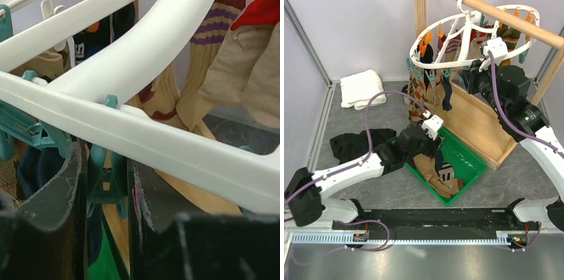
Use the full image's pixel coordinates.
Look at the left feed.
lateral delta fingertips to the teal clip at x=106, y=188
Answer: left by 0.002 metres
